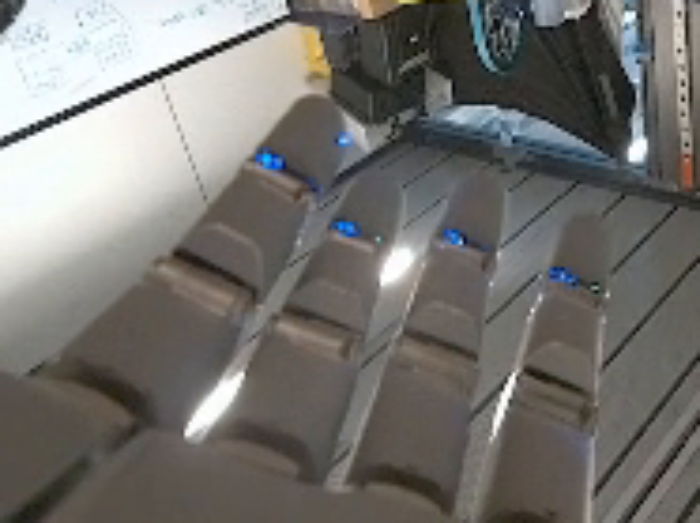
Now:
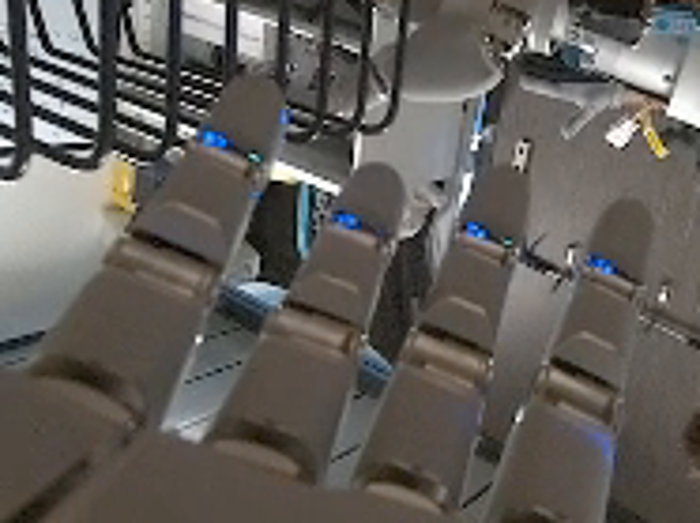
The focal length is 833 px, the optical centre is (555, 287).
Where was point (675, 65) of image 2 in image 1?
out of view
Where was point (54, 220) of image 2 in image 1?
[269, 101]
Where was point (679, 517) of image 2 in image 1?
out of view
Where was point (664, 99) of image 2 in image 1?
out of view
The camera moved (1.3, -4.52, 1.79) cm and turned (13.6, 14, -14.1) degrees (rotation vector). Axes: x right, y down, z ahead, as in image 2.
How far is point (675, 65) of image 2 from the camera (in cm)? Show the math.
Same point in image 1: out of view, so can't triangulate
Depth by eye ≈ 35.2 cm
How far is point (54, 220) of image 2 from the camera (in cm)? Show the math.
Same point in image 1: (269, 101)
Lens distortion: small, but non-square pixels can throw off triangulation
Depth by eye ≈ 239.0 cm
